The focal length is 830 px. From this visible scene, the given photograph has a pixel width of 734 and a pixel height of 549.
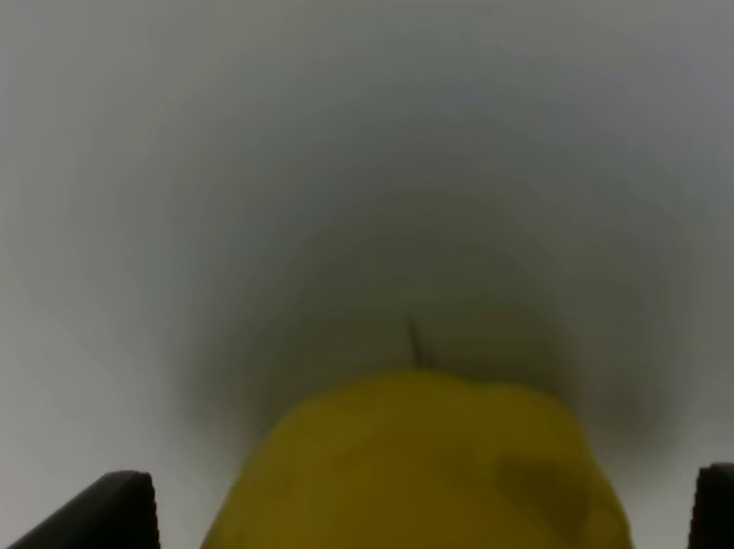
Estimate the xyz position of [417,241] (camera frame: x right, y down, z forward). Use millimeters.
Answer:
(7, -5, 114)

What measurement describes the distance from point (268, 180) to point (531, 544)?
5.7 cm

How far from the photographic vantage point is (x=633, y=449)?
0.126m

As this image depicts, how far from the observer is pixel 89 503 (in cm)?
10.3

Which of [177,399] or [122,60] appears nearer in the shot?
[122,60]

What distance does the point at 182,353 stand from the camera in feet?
0.408

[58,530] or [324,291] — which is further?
[324,291]

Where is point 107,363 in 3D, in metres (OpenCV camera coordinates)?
(-0.039, 0.013, 0.126)

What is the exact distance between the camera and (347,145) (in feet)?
0.358

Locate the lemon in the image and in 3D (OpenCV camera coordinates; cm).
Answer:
(420,510), at (0.6, 2.8, 9.7)

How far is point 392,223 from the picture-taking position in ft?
0.372

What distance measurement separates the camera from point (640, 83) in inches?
4.07

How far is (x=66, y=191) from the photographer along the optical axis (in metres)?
0.115

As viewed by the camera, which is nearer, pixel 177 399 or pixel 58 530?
pixel 58 530

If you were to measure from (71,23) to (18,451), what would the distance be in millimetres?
69

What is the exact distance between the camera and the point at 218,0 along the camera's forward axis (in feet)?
0.339

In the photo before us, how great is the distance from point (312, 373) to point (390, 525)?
3.4 centimetres
